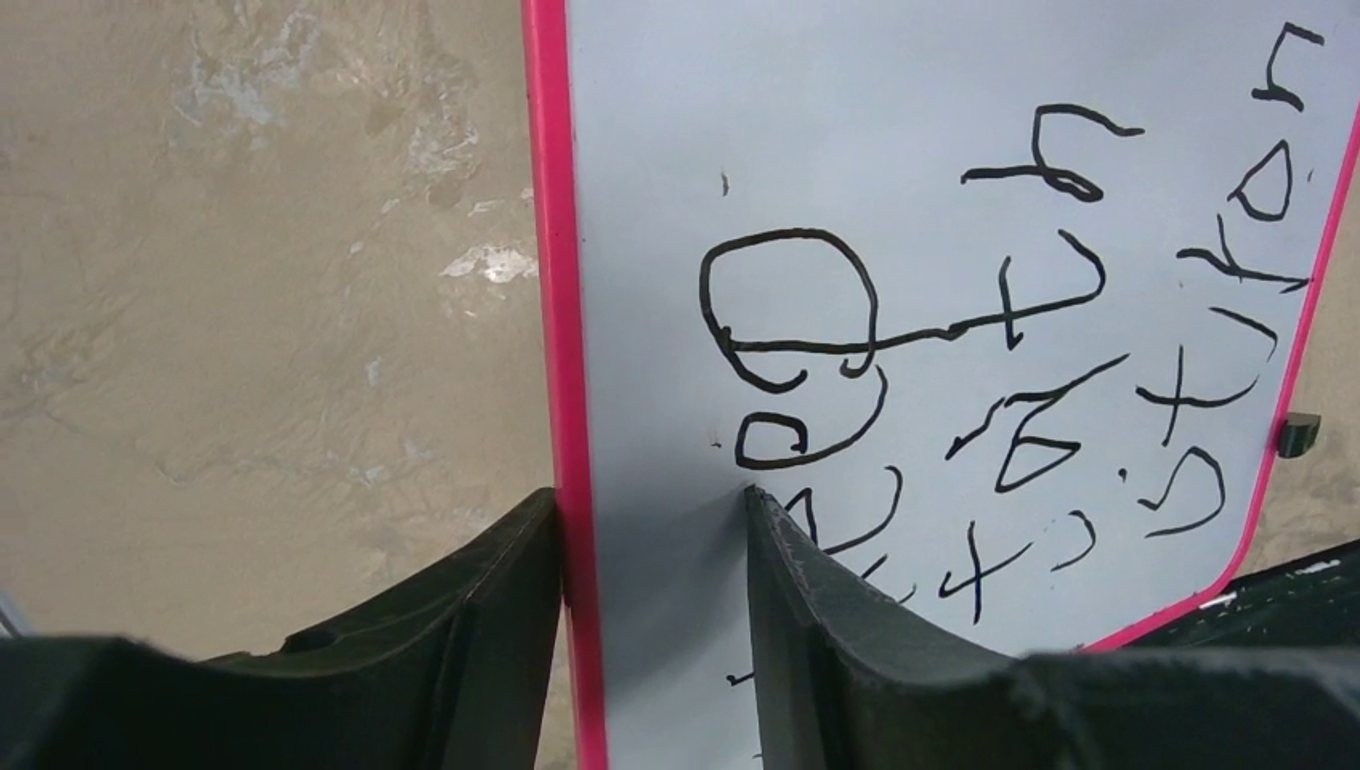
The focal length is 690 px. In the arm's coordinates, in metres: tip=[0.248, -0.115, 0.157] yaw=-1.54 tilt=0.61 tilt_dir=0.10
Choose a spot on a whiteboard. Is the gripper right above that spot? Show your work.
Whiteboard: pixel (937, 236)
Spot straight below the gripper: (653, 504)
Gap right in the picture ≈ 0.064 m
Gap up in the picture ≈ 0.056 m
Picture right, in the arm's axes = (cos(yaw), sin(yaw)) = (cos(-1.54), sin(-1.54)) = (0.031, -1.000)
Picture up, in the arm's axes = (-sin(yaw), cos(yaw)) = (1.000, 0.031)
Move = gap right × picture right + gap up × picture up = 0.064 × (0.031, -1.000) + 0.056 × (1.000, 0.031) = (0.058, -0.062) m
Goal = tip + move = (0.248, -0.115) + (0.058, -0.062) = (0.306, -0.177) m
Length of the move = √(0.058² + (-0.062)²) = 0.085 m
Lined up (within 0.02 m)? 0.085 ≥ 0.02, so no
